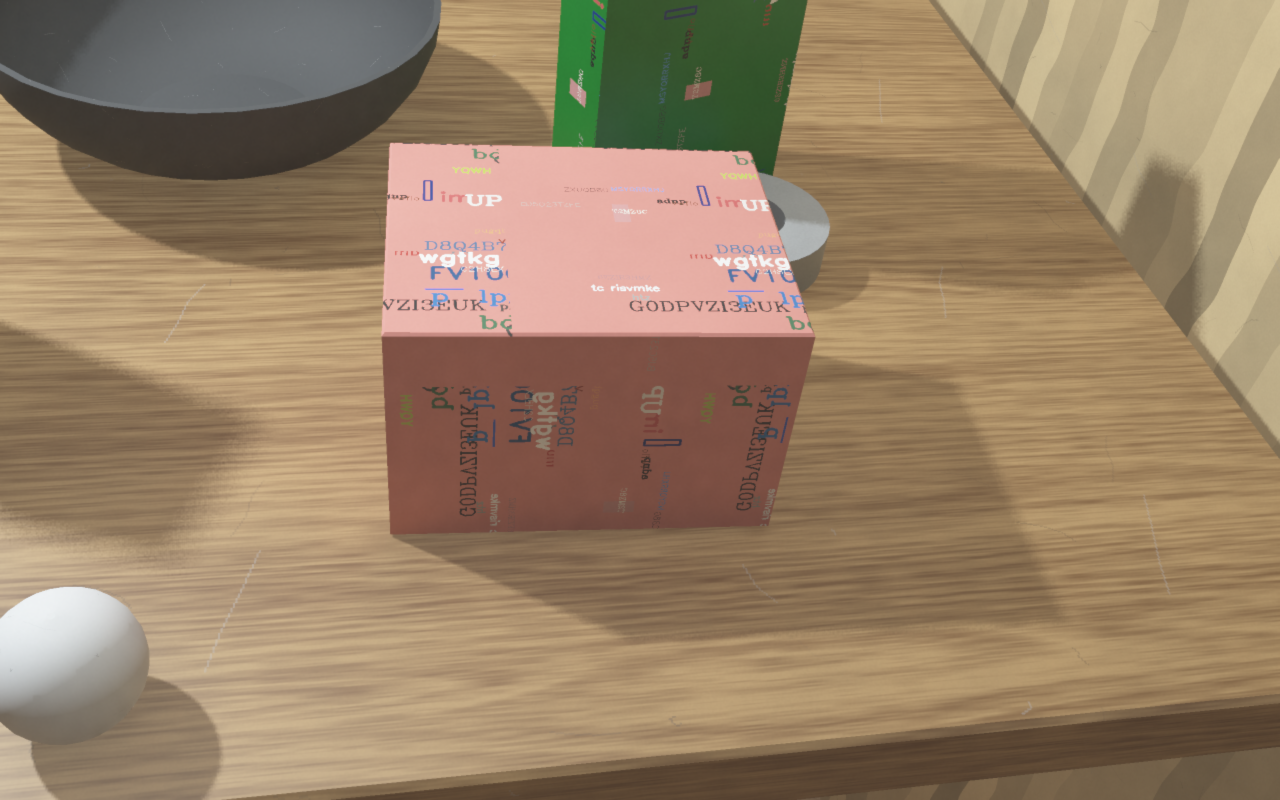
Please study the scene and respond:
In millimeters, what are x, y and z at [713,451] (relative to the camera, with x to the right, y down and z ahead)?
(22, 16, 387)

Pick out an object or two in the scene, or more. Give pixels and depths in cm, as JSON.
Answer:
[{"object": "bowl", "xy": [211, 75], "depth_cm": 58.6}, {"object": "box", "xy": [585, 340], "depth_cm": 35.1}]

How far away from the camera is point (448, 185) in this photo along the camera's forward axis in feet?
1.305

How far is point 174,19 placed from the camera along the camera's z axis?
59.3cm

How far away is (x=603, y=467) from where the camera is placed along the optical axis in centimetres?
38.6

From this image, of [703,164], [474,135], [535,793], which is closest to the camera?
[535,793]

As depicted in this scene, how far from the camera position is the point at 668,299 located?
0.365m

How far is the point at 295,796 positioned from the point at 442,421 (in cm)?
10.8

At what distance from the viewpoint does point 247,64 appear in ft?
1.950

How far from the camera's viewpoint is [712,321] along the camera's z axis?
36.0cm

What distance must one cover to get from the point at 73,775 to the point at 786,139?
0.416 m

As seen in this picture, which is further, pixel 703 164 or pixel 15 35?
pixel 15 35

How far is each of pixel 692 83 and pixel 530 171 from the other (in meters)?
0.128

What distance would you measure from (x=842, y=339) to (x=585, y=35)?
153 millimetres

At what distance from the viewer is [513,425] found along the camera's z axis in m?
0.370

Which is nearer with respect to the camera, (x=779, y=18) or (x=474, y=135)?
(x=779, y=18)

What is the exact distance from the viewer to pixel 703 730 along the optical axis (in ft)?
1.162

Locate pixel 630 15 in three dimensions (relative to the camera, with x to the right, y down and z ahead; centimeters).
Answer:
(-0.4, -14.4, 47.2)
